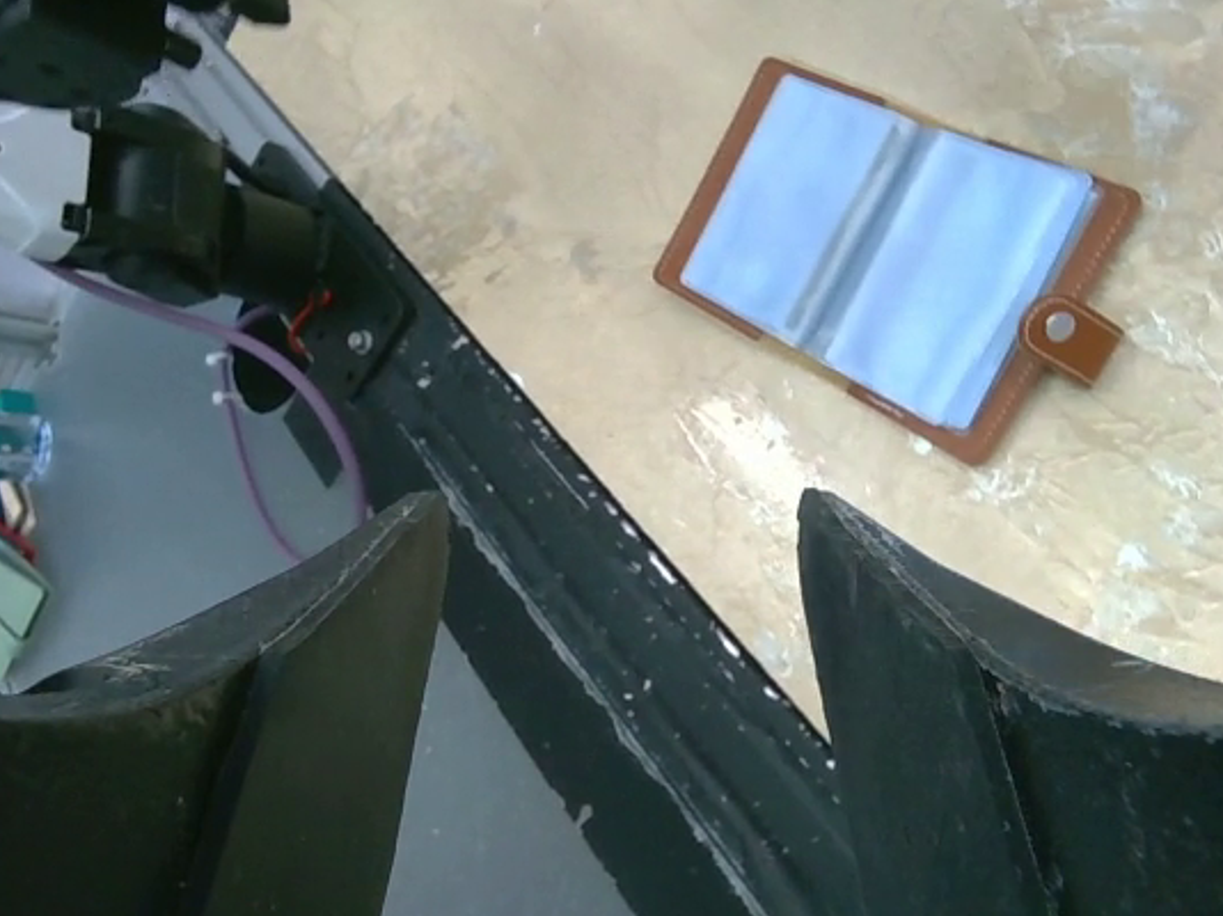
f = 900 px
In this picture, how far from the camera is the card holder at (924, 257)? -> 12.7 inches
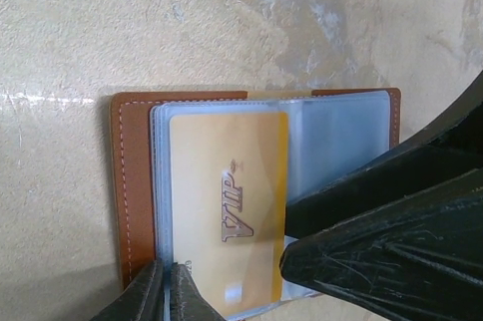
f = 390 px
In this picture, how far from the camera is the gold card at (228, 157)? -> 5.9 inches
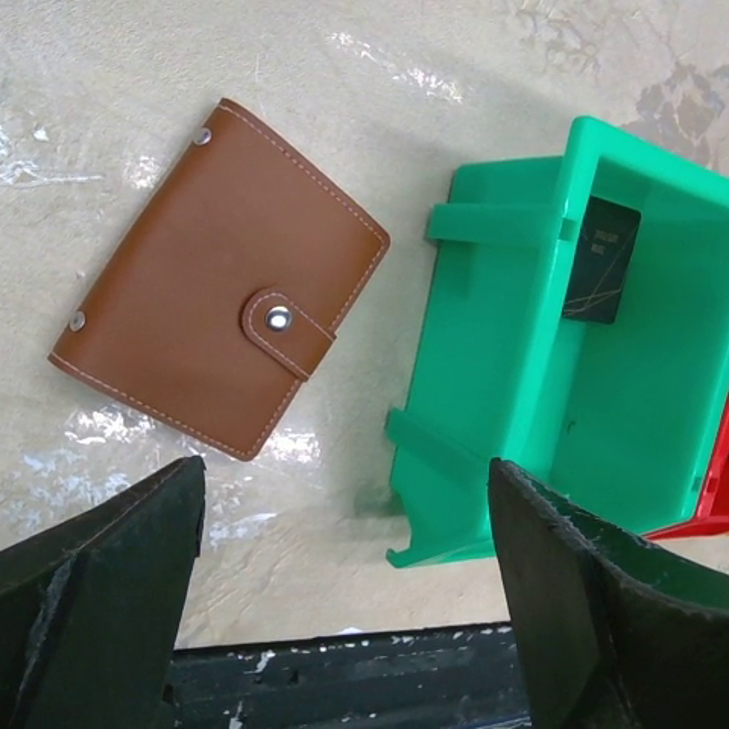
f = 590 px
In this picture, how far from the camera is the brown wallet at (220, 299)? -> 8.0 inches
